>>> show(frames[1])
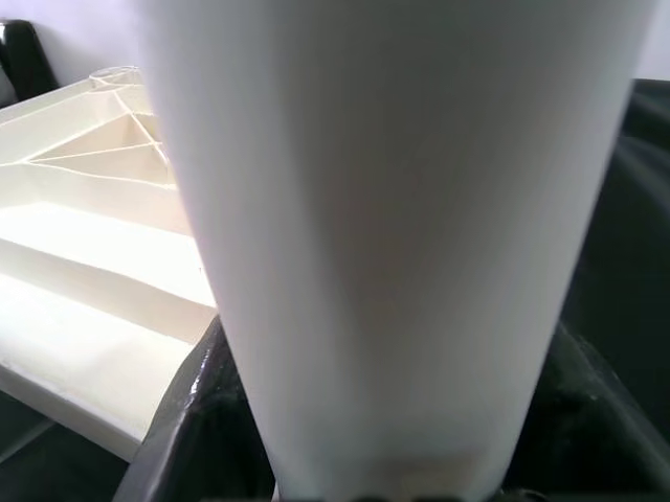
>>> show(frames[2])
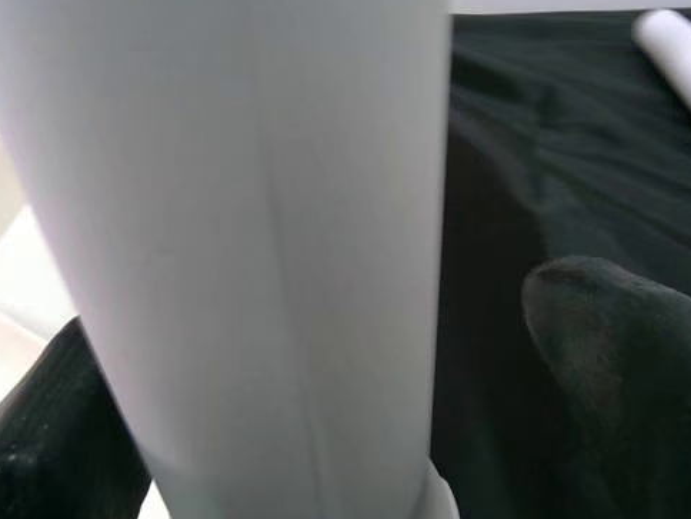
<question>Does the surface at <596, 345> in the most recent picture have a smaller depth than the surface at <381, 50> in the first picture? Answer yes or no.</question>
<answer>no</answer>
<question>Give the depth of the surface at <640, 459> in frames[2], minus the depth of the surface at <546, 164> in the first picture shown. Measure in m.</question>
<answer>0.023</answer>
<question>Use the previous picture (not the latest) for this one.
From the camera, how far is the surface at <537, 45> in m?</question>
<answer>0.041</answer>
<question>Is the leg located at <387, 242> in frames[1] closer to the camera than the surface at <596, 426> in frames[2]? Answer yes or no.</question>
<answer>yes</answer>
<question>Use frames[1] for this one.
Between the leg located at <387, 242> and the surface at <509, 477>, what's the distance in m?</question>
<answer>0.040</answer>
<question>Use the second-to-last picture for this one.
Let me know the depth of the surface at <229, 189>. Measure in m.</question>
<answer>0.052</answer>
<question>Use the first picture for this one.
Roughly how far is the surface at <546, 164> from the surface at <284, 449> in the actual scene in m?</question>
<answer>0.050</answer>
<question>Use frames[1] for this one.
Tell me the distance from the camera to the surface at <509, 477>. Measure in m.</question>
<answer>0.061</answer>
